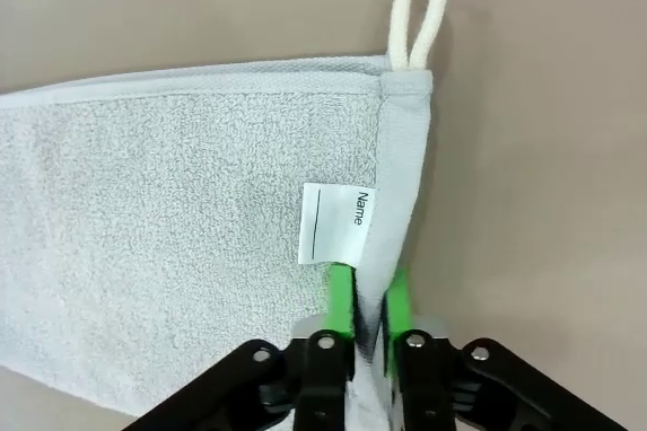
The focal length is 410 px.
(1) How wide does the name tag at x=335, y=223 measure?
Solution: About 2.5 cm.
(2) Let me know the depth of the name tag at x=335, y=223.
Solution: Depth: 14.8 cm.
